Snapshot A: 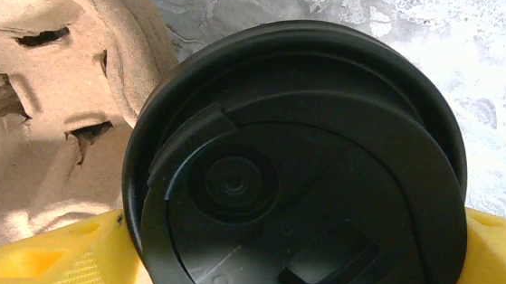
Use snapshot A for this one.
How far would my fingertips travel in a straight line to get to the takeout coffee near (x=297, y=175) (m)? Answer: Approximately 0.029 m.
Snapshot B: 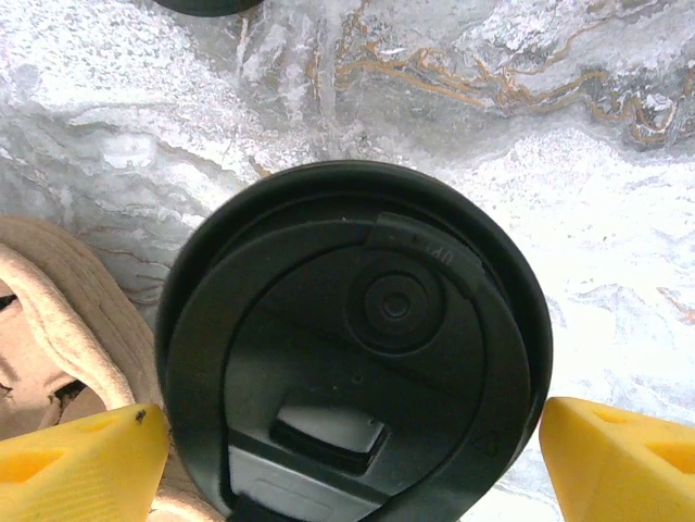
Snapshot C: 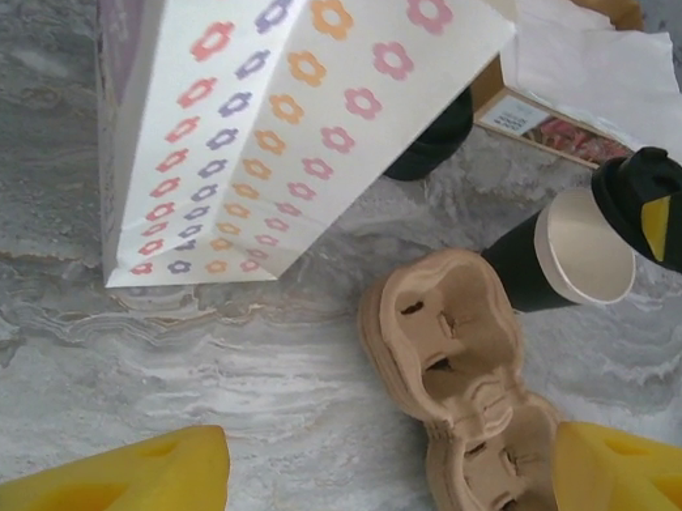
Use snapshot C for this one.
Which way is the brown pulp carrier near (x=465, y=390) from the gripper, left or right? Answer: Right.
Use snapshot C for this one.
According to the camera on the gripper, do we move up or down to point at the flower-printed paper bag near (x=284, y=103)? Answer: Up.
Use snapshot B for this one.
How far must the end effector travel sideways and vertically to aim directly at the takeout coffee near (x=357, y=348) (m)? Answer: Right by 0.001 m; up by 0.023 m.
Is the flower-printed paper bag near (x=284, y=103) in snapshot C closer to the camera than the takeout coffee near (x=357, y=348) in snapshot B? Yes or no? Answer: No.
